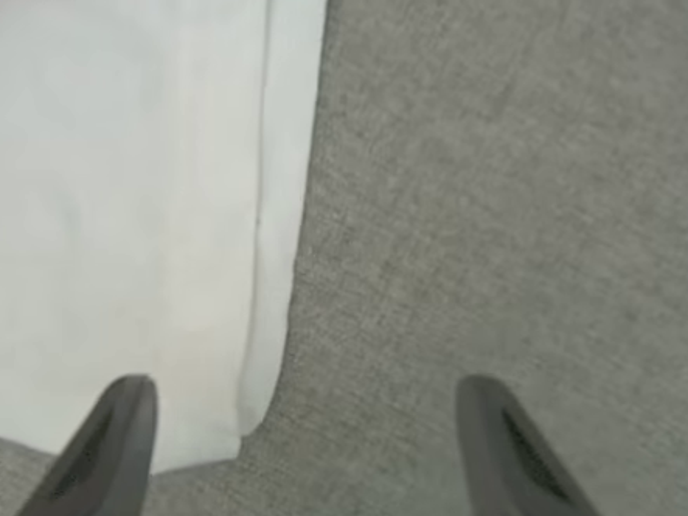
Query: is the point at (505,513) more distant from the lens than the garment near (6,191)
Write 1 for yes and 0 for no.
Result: 0
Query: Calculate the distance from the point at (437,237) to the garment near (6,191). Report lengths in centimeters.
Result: 8.6 cm
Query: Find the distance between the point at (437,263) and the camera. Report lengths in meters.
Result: 0.158 m
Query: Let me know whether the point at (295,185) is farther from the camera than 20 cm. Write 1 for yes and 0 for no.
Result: 0
